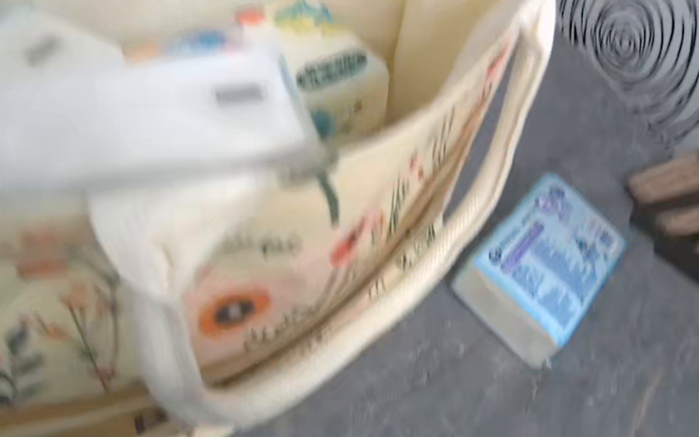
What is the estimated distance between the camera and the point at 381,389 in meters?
0.434

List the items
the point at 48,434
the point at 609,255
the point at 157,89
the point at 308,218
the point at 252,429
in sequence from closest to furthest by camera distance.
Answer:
the point at 308,218, the point at 157,89, the point at 48,434, the point at 252,429, the point at 609,255

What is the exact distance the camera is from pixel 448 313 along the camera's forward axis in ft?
1.568

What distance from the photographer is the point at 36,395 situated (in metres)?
0.216

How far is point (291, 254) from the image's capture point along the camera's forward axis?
0.189 meters

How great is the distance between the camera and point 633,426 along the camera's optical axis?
448 mm

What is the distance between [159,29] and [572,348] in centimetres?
39.9

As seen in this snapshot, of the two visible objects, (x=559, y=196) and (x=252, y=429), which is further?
(x=559, y=196)

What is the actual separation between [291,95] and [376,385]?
289 millimetres

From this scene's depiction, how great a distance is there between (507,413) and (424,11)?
0.300 meters

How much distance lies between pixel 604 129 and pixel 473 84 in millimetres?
535

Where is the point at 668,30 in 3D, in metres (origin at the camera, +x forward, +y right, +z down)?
(0.660, 0.411, -0.227)

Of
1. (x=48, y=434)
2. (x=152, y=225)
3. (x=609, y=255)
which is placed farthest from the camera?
(x=609, y=255)

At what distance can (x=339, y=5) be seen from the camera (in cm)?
37.5

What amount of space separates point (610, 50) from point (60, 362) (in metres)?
0.764

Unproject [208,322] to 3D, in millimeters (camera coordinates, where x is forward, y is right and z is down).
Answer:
(212, -49, 35)

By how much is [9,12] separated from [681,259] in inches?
14.42

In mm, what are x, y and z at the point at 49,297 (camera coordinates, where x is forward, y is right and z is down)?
(175, -84, 21)

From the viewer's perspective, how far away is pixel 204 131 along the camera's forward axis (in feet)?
0.607

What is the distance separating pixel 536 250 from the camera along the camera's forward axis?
17.72 inches

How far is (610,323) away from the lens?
0.498 meters

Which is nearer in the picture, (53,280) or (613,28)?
(53,280)
